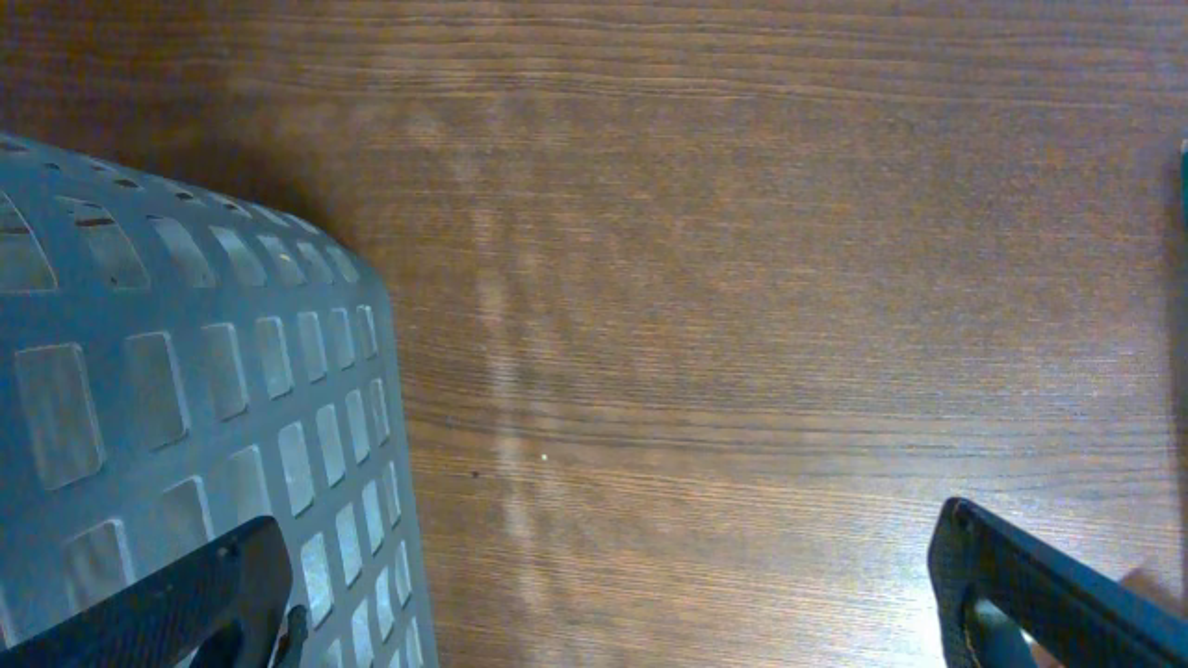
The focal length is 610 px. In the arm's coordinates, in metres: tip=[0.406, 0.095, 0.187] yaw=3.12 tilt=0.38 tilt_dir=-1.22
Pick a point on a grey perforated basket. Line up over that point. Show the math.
Grey perforated basket: at (199, 373)
Where the gripper would land: (652, 363)
Error right in the picture ≈ -0.105 m
Error up in the picture ≈ 0.018 m
Picture right, in the arm's axes = (cos(yaw), sin(yaw)) = (cos(3.12), sin(3.12)) = (-1.000, 0.022)
Picture up, in the arm's axes = (-sin(yaw), cos(yaw)) = (-0.022, -1.000)
Move = error right × picture right + error up × picture up = -0.105 × (-1.000, 0.022) + 0.018 × (-0.022, -1.000) = (0.105, -0.020) m
Goal = tip + move = (0.406, 0.095) + (0.105, -0.020) = (0.511, 0.075) m
Distance to move = √(0.105² + (-0.020)²) = 0.107 m
Lined up before the move (within 0.02 m)? 0.107 ≥ 0.02, so no
